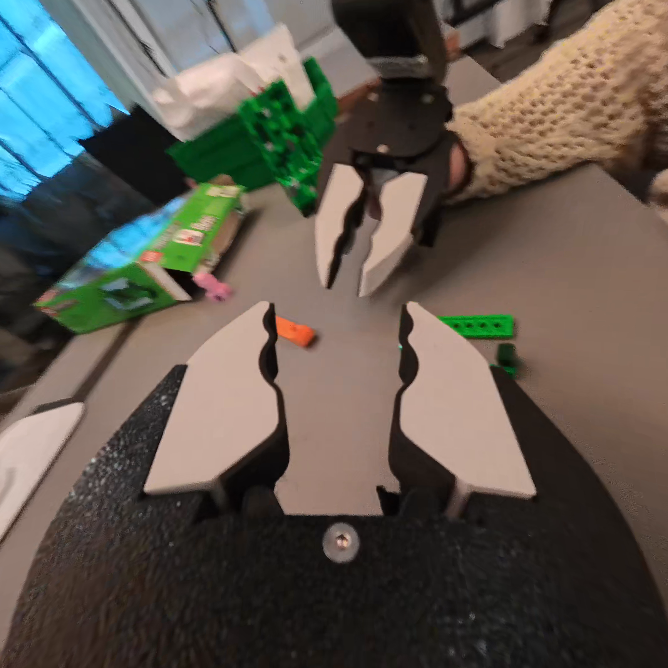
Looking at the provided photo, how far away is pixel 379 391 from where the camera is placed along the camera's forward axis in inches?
8.08

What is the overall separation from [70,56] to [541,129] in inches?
199.97

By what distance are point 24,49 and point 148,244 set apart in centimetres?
499.4

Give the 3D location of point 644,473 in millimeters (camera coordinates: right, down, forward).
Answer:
(125, 56, 125)

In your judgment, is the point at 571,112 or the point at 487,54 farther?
the point at 487,54

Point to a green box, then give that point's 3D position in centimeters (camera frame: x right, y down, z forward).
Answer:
(148,261), at (-23.4, -9.1, 39.1)

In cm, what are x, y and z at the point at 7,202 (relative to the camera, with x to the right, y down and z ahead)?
(-364.7, -146.6, 347.6)

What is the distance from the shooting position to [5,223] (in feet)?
10.734

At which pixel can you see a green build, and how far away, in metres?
(288, 144), 0.404 metres

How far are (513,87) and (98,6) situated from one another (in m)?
4.634

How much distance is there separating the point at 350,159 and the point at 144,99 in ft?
15.047

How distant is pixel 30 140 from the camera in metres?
3.770

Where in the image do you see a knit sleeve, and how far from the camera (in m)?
(568,109), 0.232 m

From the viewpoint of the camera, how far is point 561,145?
0.241 meters

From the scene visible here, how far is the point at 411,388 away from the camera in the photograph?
0.084 meters

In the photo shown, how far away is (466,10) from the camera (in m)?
2.040

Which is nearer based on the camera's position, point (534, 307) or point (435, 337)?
point (435, 337)

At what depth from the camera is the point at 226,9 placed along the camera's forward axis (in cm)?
307.2

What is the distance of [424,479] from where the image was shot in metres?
0.070

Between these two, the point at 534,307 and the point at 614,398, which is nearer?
the point at 614,398
